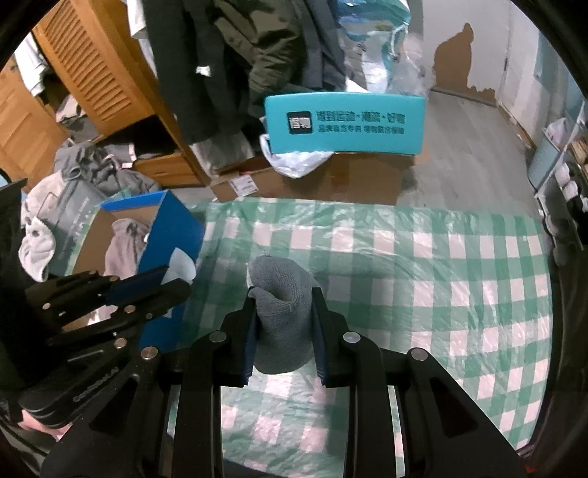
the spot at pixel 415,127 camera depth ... 38 cm
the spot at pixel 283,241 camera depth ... 34 cm
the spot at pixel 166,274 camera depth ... 15 cm
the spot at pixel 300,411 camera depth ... 22 cm
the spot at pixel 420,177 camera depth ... 76 cm
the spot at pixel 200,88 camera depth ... 47 cm
